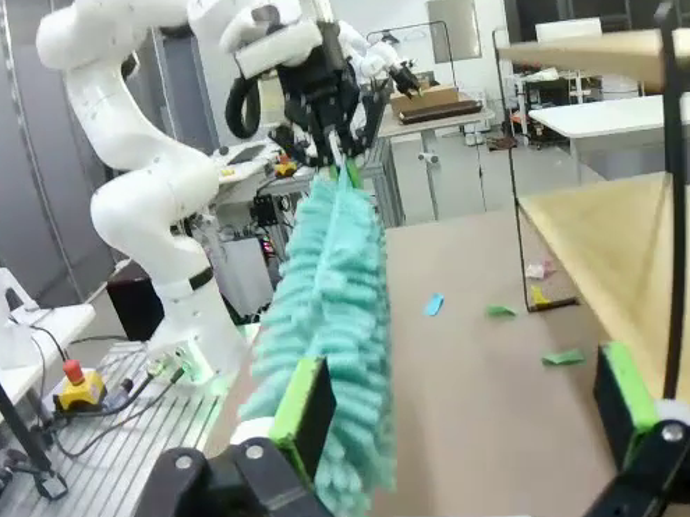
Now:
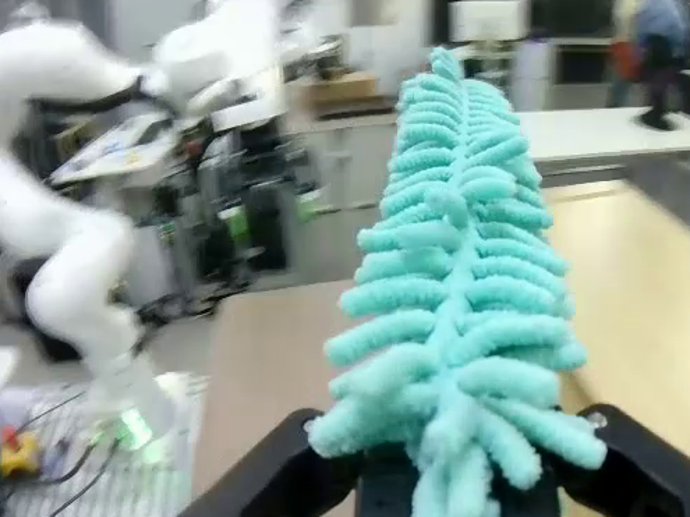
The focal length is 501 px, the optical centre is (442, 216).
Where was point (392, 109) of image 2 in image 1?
[477, 108]
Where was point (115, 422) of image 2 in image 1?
[178, 353]
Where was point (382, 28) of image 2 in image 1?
[465, 62]
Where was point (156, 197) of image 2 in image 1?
[251, 211]
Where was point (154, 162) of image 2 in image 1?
[246, 175]
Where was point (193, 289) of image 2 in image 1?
hidden
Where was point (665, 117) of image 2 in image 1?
out of view
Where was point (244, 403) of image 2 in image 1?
hidden
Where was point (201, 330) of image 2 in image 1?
hidden
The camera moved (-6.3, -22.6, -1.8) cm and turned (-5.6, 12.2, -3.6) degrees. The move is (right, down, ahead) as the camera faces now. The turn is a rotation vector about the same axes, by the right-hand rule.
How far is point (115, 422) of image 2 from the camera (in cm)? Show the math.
Same point in image 1: (178, 353)
Lens distortion: too large to triangulate
Depth by eye ~ 71.1 cm
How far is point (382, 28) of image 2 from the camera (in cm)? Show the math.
Same point in image 1: (465, 62)
Lens distortion: too large to triangulate
Depth by eye ~ 563.2 cm
